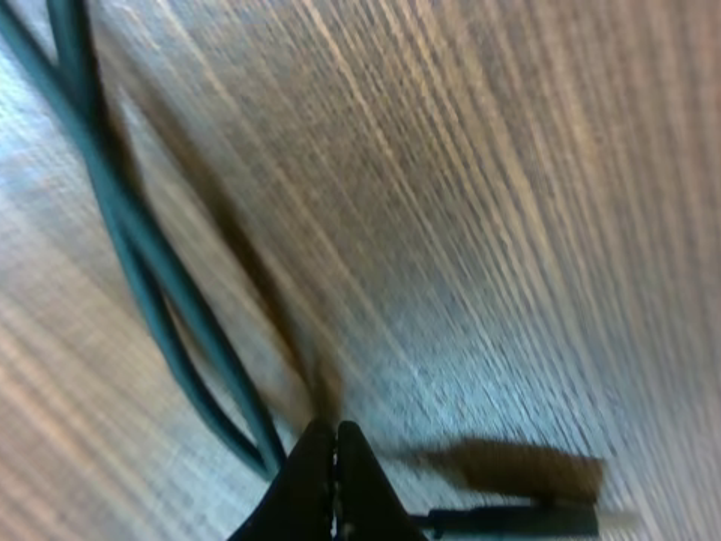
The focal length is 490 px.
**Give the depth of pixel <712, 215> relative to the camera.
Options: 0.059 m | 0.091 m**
0.091 m

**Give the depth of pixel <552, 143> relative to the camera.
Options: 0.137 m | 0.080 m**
0.080 m

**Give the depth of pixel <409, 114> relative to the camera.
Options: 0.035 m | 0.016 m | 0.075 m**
0.075 m

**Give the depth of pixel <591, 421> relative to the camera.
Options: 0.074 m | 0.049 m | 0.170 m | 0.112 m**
0.112 m

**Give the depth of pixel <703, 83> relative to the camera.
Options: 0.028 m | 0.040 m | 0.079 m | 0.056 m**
0.079 m

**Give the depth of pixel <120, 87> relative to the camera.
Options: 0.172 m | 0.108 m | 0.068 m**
0.068 m

